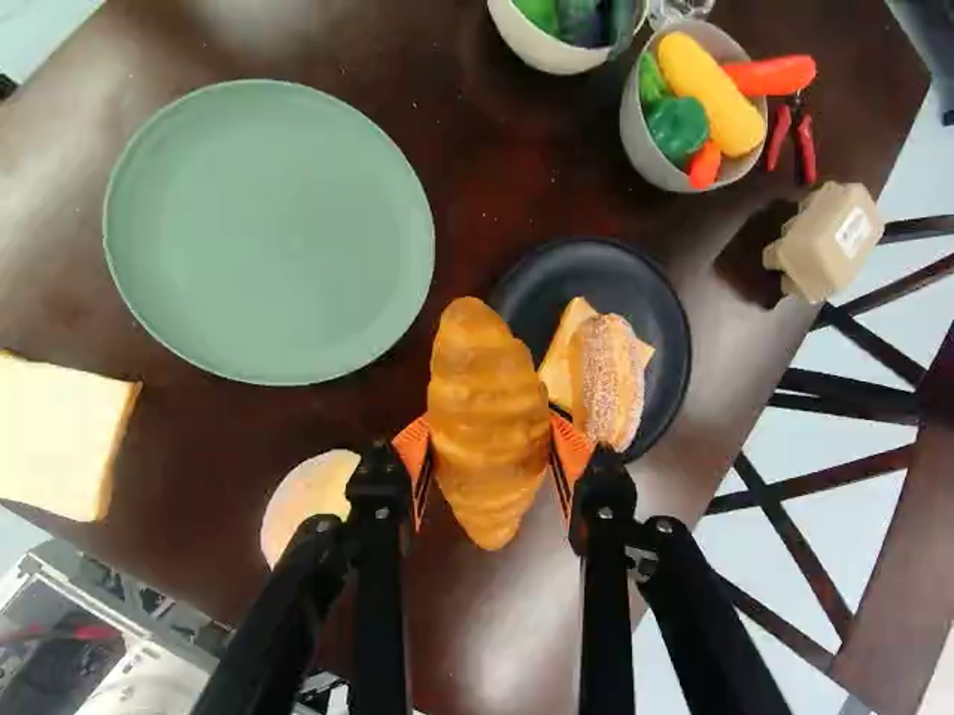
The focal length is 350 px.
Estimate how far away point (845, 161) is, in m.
0.48
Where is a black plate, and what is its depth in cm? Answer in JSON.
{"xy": [598, 268], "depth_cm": 38.4}
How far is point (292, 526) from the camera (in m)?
0.27
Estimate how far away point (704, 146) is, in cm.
34.4
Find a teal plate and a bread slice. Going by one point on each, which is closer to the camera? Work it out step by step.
Teal plate: pixel (270, 222), depth ~ 30.5 cm
Bread slice: pixel (87, 413), depth ~ 26.6 cm
Depths: 26.6 < 30.5
Closer: bread slice
